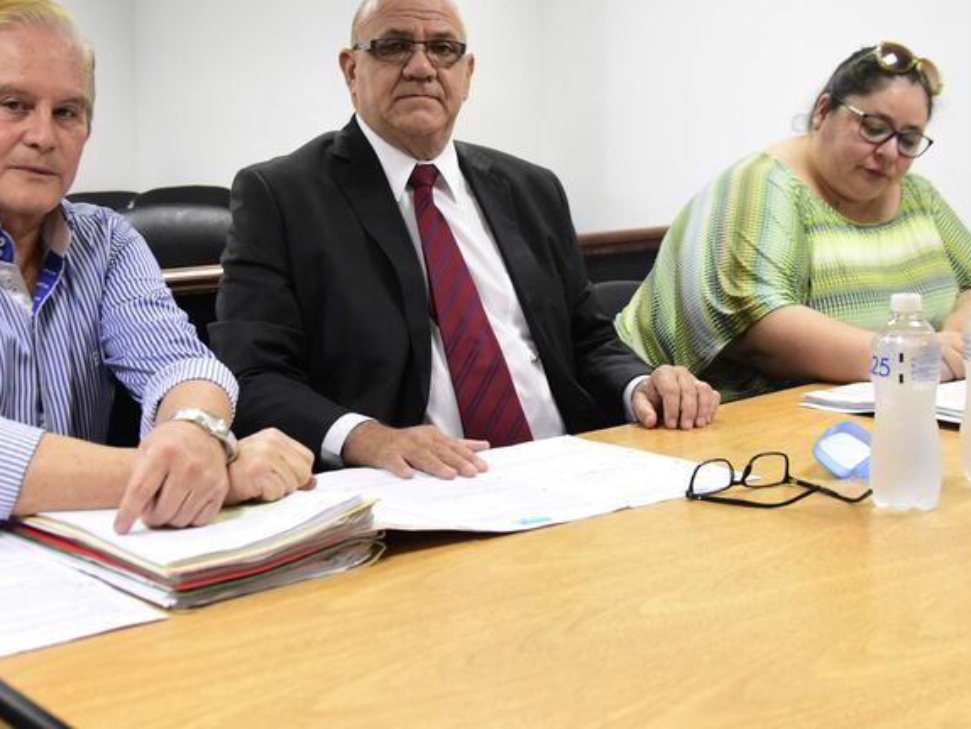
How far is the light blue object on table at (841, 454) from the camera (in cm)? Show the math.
Endpoints: (842, 421), (842, 480)
True size: about 7.6 cm
Apparent size = 480 - 421 = 59 px
Focal length: about 1250 px
Distance from the camera = focal length * true size / apparent size = 1250 * 7.6 / 59 = 161.0 cm
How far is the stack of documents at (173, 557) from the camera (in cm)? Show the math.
Endpoints: (13, 531), (377, 500)
True size: about 35.8 cm
Apparent size = sqrt((377 - 13)^2 + (531 - 500)^2) = 365 px
Distance from the camera = focal length * true size / apparent size = 1250 * 35.8 / 365 = 122.6 cm
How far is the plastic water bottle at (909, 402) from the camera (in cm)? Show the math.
Endpoints: (905, 293), (905, 511)
True size: about 25.4 cm
Apparent size = 511 - 293 = 218 px
Distance from the camera = focal length * true size / apparent size = 1250 * 25.4 / 218 = 145.6 cm
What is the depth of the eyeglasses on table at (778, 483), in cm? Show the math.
Endpoints: (684, 490), (872, 489)
True size: about 23.4 cm
Apparent size = sqrt((872 - 684)^2 + (490 - 489)^2) = 188 px
Distance from the camera = focal length * true size / apparent size = 1250 * 23.4 / 188 = 155.6 cm
